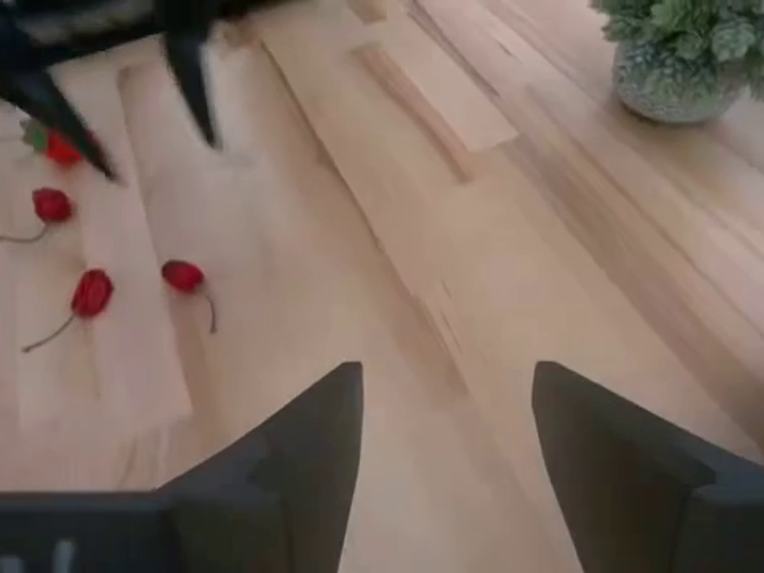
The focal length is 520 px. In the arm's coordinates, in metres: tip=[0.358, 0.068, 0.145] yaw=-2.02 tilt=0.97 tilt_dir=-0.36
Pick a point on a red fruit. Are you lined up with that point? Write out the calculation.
Red fruit: at (182, 272)
Spot straight below the gripper: (472, 522)
Error right in the picture ≈ -0.169 m
Error up in the picture ≈ 0.142 m
Picture right, in the arm's axes = (cos(yaw), sin(yaw)) = (cos(-2.02), sin(-2.02)) = (-0.434, -0.901)
Picture up, in the arm's axes = (-sin(yaw), cos(yaw)) = (0.901, -0.434)
Move = error right × picture right + error up × picture up = -0.169 × (-0.434, -0.901) + 0.142 × (0.901, -0.434) = (0.201, 0.091) m
Target = tip + move = (0.358, 0.068) + (0.201, 0.091) = (0.559, 0.159) m
Distance to move = √(0.201² + 0.091²) = 0.221 m
Lined up (within 0.02 m)? 0.221 ≥ 0.02, so no
